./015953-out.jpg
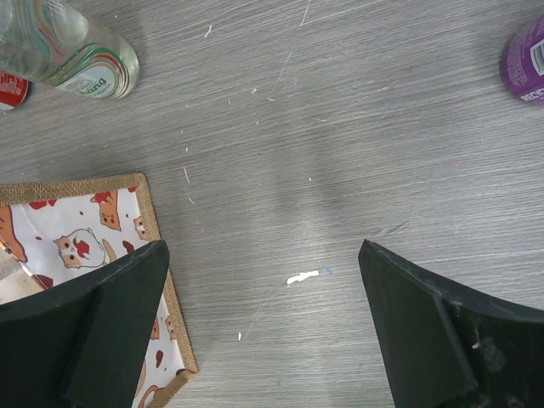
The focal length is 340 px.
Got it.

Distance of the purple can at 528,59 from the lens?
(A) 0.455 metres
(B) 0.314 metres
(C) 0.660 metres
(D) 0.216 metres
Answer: D
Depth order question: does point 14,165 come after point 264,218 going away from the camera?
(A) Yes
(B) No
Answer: A
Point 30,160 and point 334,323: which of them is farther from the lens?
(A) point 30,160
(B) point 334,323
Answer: A
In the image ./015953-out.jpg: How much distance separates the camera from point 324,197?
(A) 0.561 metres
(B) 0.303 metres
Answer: B
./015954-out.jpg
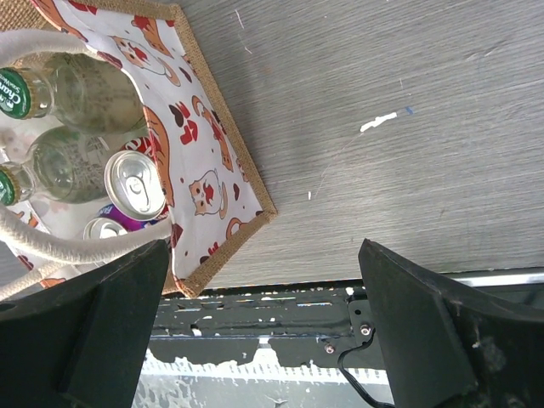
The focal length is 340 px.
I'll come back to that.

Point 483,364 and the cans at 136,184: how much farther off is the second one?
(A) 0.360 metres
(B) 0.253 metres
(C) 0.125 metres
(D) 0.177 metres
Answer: D
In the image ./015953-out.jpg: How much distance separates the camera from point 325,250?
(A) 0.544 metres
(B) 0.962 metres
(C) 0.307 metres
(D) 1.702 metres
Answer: C
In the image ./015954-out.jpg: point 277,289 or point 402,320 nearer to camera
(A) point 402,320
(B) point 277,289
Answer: A
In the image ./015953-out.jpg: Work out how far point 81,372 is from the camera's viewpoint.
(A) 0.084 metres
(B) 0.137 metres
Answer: A
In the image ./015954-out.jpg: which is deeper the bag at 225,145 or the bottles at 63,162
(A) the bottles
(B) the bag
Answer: B
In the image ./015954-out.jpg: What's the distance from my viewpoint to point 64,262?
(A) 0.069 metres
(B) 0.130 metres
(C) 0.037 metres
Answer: B
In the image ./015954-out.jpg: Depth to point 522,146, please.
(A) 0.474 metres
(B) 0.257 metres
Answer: B
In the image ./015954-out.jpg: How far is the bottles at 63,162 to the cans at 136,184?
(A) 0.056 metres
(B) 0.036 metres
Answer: A
